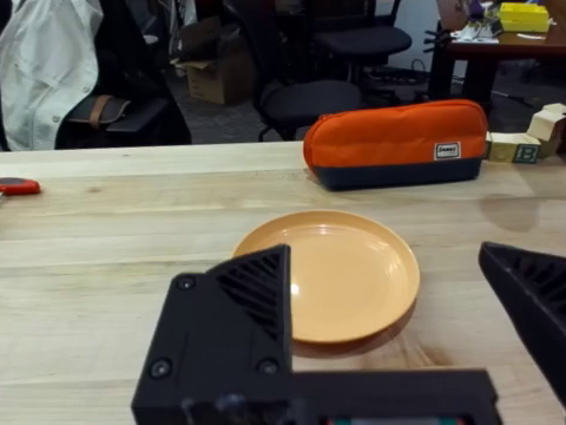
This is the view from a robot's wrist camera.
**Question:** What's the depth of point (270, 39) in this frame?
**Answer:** ~74.1 in

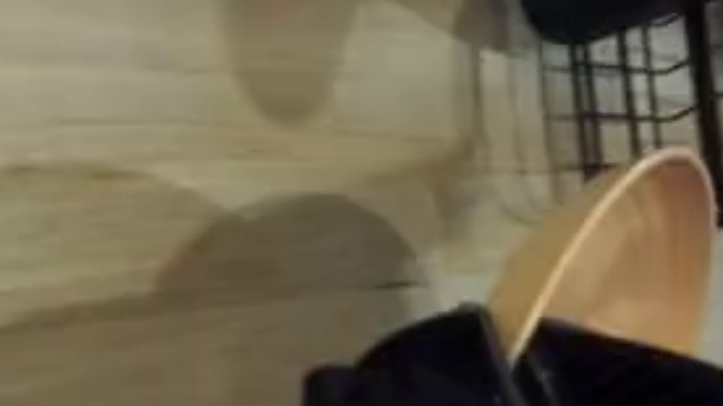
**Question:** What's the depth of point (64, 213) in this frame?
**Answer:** ~12.8 in

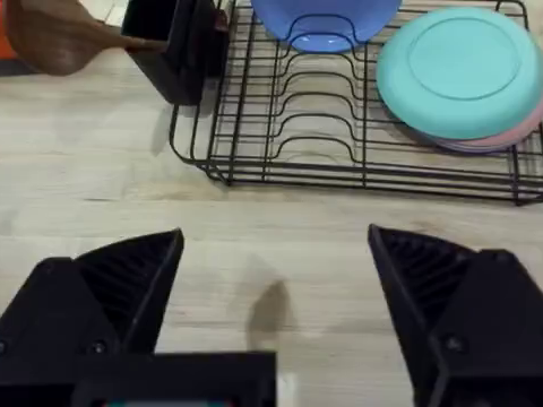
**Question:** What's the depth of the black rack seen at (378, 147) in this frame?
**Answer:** ~18.9 in

